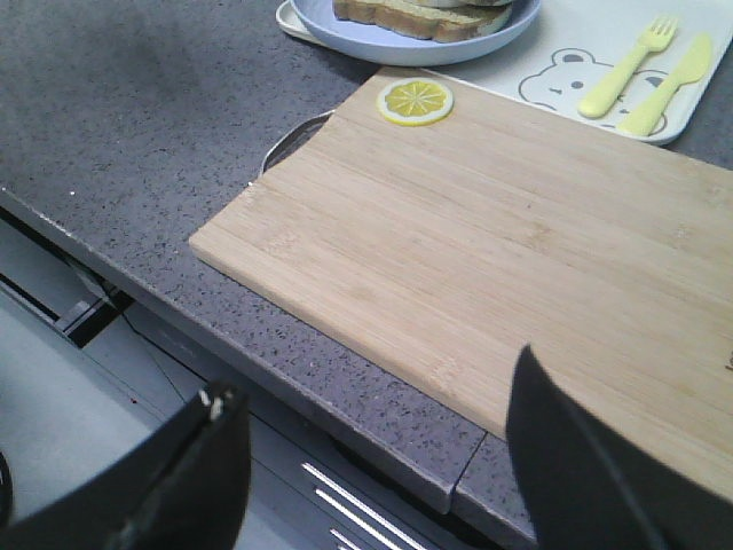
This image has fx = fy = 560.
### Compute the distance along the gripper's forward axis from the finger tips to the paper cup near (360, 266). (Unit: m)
no paper cup in this image

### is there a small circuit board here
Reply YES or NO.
NO

